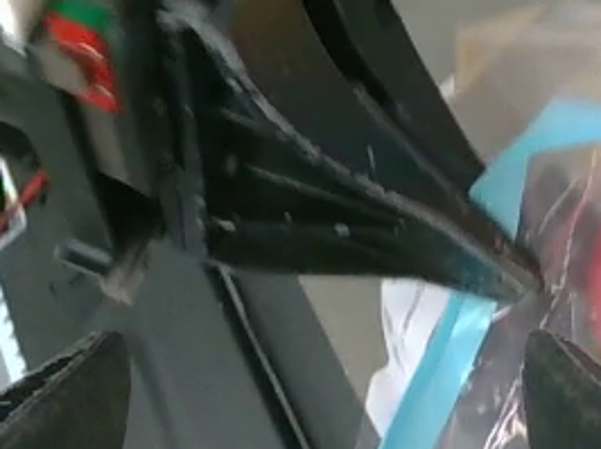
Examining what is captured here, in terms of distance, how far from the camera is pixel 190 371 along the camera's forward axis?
0.418 m

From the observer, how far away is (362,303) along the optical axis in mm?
386

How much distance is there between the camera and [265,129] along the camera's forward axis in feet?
0.523

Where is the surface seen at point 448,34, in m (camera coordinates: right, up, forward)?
(0.066, 0.084, 0.389)

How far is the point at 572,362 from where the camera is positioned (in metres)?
0.123

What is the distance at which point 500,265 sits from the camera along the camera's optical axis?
0.639 feet

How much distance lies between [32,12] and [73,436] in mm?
59

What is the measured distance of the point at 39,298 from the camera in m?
0.472

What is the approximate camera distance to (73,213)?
0.600 feet

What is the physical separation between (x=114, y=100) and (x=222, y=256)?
0.078m

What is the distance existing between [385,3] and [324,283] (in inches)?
9.32

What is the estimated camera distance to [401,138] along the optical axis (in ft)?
0.574

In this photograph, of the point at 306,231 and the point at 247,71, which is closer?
the point at 247,71

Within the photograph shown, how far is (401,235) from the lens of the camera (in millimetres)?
195

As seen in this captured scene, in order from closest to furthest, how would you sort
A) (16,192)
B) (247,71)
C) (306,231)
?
1. (247,71)
2. (306,231)
3. (16,192)

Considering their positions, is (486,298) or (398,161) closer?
(398,161)

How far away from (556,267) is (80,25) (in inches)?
5.71

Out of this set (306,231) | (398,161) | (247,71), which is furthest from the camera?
(306,231)

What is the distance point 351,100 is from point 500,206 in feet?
0.169

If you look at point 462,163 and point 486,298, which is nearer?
point 462,163

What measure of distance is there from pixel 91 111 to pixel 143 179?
0.063 feet

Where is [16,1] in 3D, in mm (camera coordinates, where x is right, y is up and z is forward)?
(-39, 31, 124)

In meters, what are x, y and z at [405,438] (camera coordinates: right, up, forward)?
(0.026, -0.052, 0.215)
